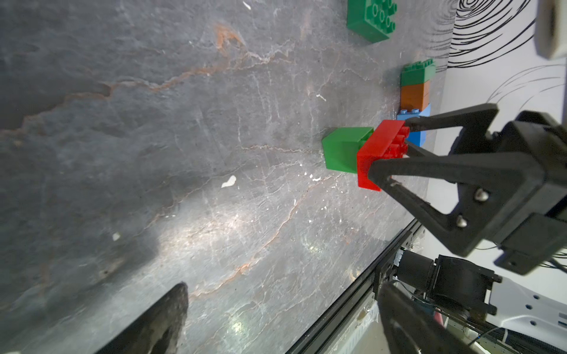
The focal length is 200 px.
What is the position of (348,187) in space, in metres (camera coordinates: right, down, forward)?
(0.085, 0.010, 0.251)

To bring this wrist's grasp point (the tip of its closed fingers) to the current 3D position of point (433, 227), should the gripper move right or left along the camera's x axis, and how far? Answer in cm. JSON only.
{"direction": "right", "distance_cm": 10.5}

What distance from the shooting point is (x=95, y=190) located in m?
0.089

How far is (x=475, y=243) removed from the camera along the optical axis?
0.403 ft

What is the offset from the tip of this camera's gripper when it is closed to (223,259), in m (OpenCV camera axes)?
(-0.041, 0.003, 0.046)

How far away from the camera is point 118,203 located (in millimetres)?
95

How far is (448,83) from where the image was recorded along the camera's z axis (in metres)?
0.554

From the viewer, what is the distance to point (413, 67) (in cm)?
30.3

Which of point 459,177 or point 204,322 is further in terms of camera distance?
point 204,322

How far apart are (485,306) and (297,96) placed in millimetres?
413

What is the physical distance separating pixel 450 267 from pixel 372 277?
138 mm

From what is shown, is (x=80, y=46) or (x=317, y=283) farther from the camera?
(x=317, y=283)

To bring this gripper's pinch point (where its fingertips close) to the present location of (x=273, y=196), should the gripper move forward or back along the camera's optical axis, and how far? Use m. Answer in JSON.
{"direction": "forward", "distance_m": 0.069}

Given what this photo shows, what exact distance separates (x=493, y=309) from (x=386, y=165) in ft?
1.140

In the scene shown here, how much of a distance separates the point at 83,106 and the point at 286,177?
12.8cm

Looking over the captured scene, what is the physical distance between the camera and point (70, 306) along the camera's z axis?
0.089 meters

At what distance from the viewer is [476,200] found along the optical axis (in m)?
0.116

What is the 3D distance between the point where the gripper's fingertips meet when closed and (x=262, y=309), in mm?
102

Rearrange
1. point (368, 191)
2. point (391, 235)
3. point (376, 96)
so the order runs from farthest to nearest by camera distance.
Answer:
point (391, 235), point (368, 191), point (376, 96)

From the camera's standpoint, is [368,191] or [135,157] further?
[368,191]

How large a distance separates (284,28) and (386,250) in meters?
0.408

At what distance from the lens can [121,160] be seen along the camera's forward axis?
94 mm

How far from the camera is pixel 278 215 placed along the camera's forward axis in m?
0.172

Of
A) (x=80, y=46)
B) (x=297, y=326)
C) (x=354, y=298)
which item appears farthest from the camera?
(x=354, y=298)

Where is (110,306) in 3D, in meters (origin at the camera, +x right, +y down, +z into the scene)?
(-0.086, 0.060, 0.100)

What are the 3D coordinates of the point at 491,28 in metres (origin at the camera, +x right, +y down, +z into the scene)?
(0.517, -0.347, 0.485)

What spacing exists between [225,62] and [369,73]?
0.197 m
